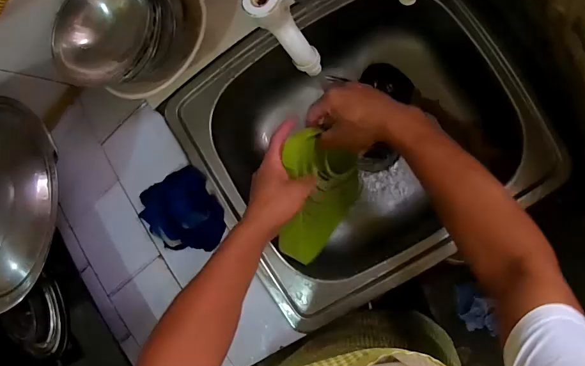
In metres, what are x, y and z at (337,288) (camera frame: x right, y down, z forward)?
(0.065, 0.150, 0.545)

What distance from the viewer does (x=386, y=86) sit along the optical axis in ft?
1.943

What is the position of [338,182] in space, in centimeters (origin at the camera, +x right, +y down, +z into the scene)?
(6.9, -0.2, 59.1)

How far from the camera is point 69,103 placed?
657 mm

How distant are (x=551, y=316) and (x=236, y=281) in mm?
299

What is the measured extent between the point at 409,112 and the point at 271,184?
0.170 metres

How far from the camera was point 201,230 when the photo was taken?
0.565m

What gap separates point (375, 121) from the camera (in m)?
0.395

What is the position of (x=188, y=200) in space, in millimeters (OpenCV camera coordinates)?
(-156, 23, 580)

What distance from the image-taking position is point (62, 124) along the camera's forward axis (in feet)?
2.210

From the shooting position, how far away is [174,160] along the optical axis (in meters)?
0.597

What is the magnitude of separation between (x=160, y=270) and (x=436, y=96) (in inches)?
21.88

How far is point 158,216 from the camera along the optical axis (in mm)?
578

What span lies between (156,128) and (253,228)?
0.977 feet

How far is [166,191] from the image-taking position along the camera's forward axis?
1.942ft

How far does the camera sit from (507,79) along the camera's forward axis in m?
0.488
